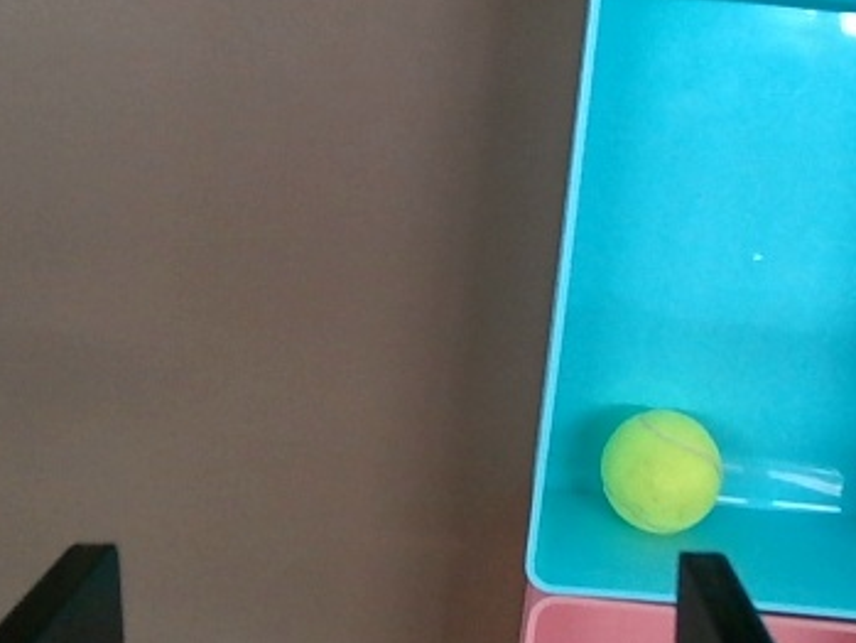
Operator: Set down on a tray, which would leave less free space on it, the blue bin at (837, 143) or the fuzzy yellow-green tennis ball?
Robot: the blue bin
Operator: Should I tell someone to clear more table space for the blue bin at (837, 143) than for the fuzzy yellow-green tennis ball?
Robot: yes
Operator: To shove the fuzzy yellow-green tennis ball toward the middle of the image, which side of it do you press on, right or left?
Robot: right
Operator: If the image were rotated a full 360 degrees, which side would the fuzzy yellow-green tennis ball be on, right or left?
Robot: right
